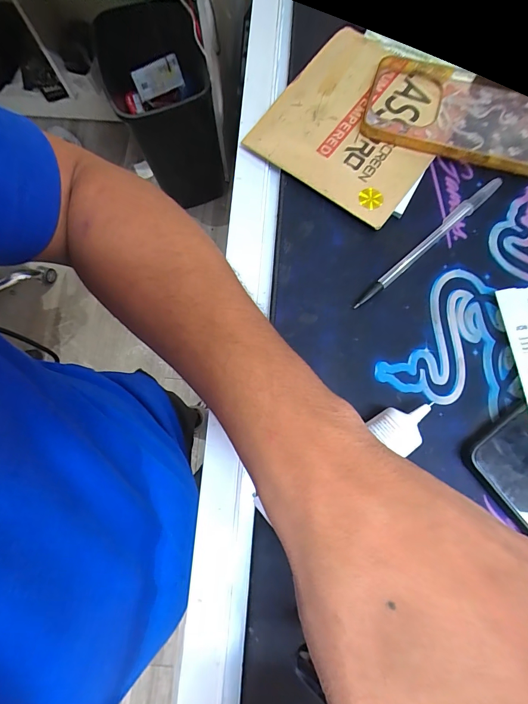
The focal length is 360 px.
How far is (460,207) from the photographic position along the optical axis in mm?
289

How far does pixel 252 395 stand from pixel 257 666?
0.637ft

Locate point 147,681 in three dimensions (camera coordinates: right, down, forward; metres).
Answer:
(-0.363, 1.026, 1.122)

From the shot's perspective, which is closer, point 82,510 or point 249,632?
point 82,510

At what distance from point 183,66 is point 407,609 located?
1.091m

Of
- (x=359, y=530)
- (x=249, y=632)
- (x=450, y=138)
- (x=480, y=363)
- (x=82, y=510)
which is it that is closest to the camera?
(x=359, y=530)

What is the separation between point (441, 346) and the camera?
26.9cm

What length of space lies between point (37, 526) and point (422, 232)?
31.4cm

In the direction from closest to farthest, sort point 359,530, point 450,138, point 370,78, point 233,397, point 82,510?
point 359,530, point 233,397, point 82,510, point 450,138, point 370,78

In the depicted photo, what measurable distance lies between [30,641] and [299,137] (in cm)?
35.9

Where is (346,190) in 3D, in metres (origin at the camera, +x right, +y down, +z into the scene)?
(0.066, -0.130, 0.289)

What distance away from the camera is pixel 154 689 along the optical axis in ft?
3.673

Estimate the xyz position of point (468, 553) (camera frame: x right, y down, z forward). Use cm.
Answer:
(6.6, 6.5, 11.7)

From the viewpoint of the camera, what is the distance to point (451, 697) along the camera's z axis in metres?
0.099

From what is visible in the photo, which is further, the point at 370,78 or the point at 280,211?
the point at 370,78

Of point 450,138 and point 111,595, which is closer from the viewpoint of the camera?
point 111,595

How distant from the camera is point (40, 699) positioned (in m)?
0.171

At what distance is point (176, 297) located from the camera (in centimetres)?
18.2

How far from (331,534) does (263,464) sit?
0.035m

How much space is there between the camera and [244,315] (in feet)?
0.586

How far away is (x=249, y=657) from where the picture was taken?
0.227 metres

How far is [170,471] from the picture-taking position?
307 mm
